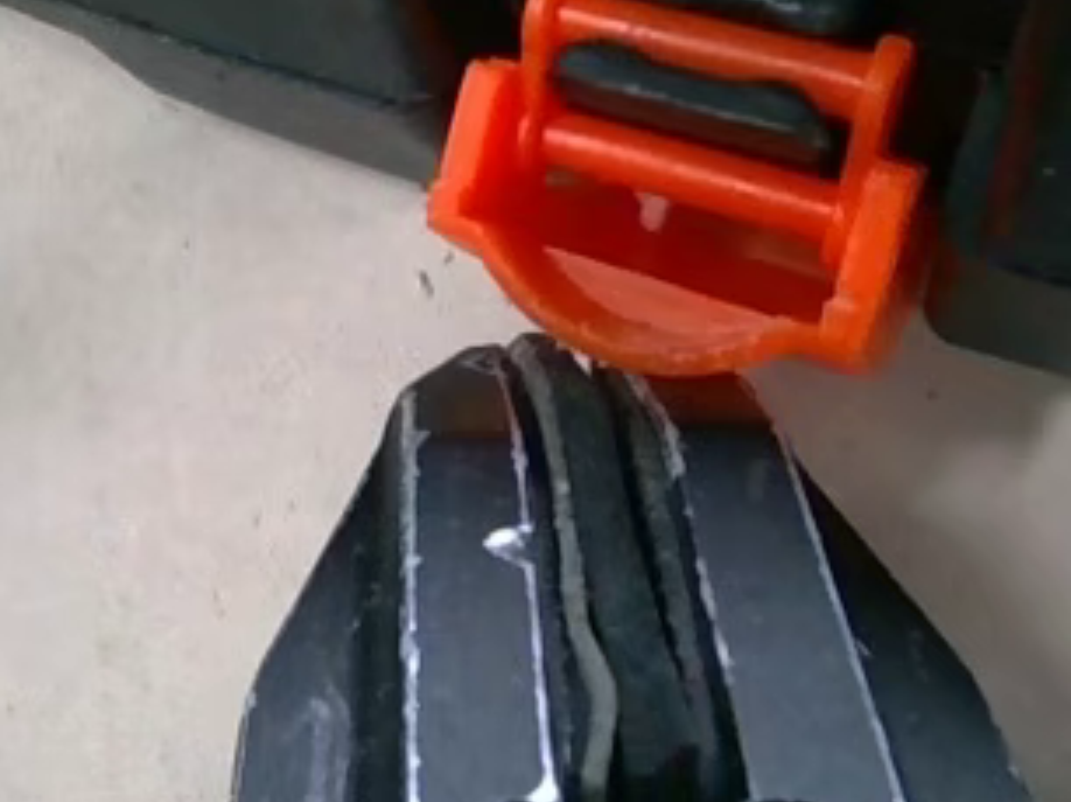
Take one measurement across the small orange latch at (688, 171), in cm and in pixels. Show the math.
Physical span ~ 2.0 cm
Edge pixels: (644, 372), (722, 23)
Apparent span = sqrt((722 - 644)**2 + (372 - 23)**2) = 358 px
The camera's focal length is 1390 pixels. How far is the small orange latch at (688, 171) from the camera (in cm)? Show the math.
Distance from the camera = focal length * physical span / apparent span = 1390 * 2.0 / 358 = 7.8 cm
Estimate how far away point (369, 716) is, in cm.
6.2
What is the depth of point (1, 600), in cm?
11.9
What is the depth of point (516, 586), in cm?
6.6
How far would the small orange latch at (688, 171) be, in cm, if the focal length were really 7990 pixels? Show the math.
Distance from the camera = focal length * physical span / apparent span = 7990 * 2.0 / 358 = 44.6 cm
